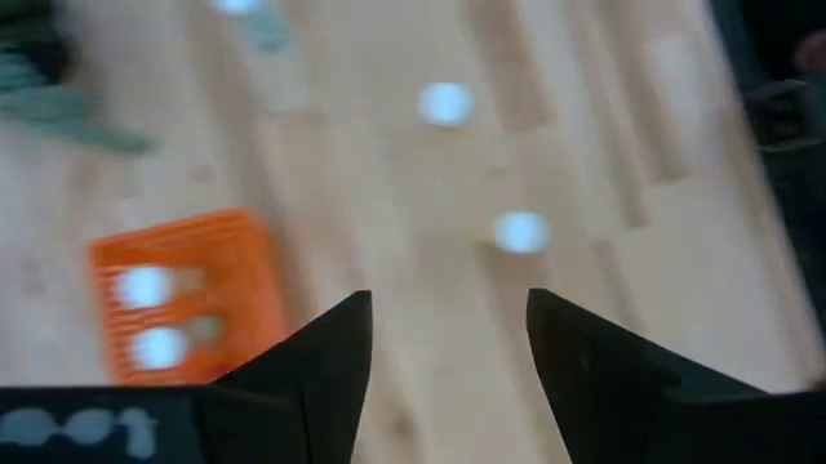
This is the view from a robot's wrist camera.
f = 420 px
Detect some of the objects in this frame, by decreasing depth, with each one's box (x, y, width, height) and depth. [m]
- orange plastic basket: [89, 210, 200, 175], 0.324 m
- white ball: [419, 82, 56, 46], 0.269 m
- white ball: [494, 211, 57, 43], 0.263 m
- white ball: [116, 266, 57, 43], 0.261 m
- white ball: [132, 327, 56, 43], 0.259 m

